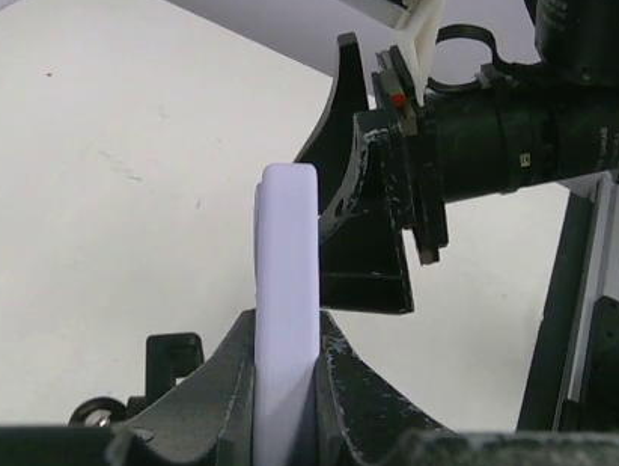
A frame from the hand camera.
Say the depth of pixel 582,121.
About 27.7 centimetres.
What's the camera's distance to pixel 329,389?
It's roughly 9.3 centimetres from the lens.
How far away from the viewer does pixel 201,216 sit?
The camera is 56.5 centimetres from pixel 201,216.
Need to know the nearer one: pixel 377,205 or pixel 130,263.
Pixel 377,205, by the look of it.
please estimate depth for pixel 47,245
About 50.6 centimetres from the camera.
